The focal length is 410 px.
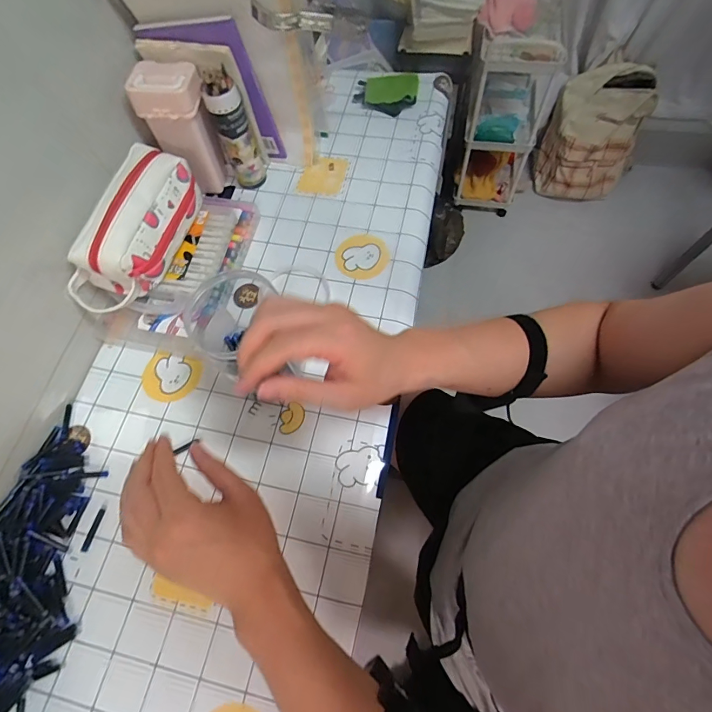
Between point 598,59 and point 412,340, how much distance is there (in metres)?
1.665

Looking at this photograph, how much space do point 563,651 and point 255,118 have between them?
71.9 cm

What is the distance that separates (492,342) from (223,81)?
19.24 inches

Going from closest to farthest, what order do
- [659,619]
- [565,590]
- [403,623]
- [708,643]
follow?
[708,643] → [659,619] → [565,590] → [403,623]

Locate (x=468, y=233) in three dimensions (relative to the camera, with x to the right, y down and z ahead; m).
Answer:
(0.439, -0.479, 1.625)

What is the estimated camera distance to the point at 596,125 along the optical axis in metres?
1.440

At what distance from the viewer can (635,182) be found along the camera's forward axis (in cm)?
164.5

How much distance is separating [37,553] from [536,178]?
1872 millimetres

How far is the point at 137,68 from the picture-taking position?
0.543 m

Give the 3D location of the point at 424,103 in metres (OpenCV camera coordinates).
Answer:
(0.126, -0.461, 0.756)

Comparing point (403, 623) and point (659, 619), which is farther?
point (403, 623)

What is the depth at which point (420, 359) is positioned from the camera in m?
0.354

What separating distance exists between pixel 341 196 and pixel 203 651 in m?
0.628

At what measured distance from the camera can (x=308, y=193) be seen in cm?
68.1

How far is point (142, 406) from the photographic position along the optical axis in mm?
542

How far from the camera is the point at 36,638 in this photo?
43.4 centimetres

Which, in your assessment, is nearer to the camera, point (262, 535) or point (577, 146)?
point (262, 535)

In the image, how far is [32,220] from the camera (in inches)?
18.95

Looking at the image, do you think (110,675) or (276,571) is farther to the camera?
(110,675)

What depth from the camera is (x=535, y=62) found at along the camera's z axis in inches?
45.65

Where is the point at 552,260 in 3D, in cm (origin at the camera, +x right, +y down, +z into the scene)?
(77.4, -37.5, 162.9)

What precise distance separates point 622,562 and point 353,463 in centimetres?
29.2

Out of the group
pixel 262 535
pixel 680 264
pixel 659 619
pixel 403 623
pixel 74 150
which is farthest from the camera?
pixel 680 264
